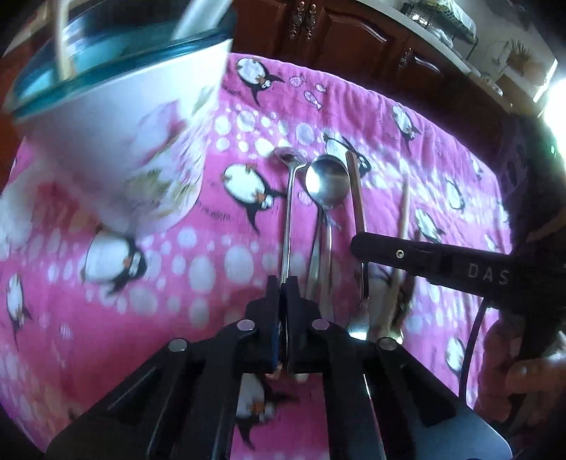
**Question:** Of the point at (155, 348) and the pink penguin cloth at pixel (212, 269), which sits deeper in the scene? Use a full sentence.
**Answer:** Comparing the pink penguin cloth at pixel (212, 269) and the point at (155, 348), the more distant object is the pink penguin cloth at pixel (212, 269).

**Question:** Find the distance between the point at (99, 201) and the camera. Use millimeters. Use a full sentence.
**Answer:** The estimated depth of the point at (99, 201) from the camera is 76 mm.

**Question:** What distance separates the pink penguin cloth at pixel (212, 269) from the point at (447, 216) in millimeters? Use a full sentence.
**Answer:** The vector from the pink penguin cloth at pixel (212, 269) to the point at (447, 216) has a length of 276 mm.

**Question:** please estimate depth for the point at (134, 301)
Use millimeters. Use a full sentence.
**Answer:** The point at (134, 301) lies at roughly 101 mm from the camera.

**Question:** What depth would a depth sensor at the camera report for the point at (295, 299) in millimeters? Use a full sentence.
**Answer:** Seen from the camera, the point at (295, 299) lies at a depth of 100 mm.

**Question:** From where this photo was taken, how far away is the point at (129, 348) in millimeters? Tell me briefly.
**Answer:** The depth of the point at (129, 348) is 87 mm.

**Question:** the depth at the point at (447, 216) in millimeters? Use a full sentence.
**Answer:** The camera sees the point at (447, 216) at a depth of 219 mm.

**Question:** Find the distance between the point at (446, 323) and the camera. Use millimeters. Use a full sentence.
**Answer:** As far as I can tell, the point at (446, 323) is 143 mm from the camera.

